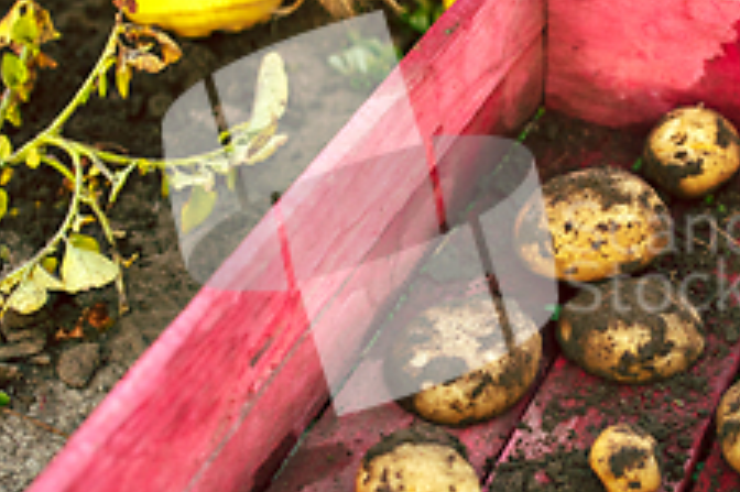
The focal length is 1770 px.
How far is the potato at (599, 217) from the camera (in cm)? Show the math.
Edges: (545, 226), (672, 226)
Physical span ≈ 6.2 cm
Span in pixels = 672 − 545 = 127 px
Depth = focal length × physical span ÷ span in pixels = 1770 × 6.2 ÷ 127 = 86.4 cm
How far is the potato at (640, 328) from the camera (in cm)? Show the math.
Edges: (557, 330), (704, 330)
Physical span ≈ 6.9 cm
Span in pixels = 704 − 557 = 147 px
Depth = focal length × physical span ÷ span in pixels = 1770 × 6.9 ÷ 147 = 83.1 cm
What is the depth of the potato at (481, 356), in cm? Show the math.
Edges: (391, 356), (542, 356)
Physical span ≈ 6.9 cm
Span in pixels = 542 − 391 = 151 px
Depth = focal length × physical span ÷ span in pixels = 1770 × 6.9 ÷ 151 = 80.9 cm
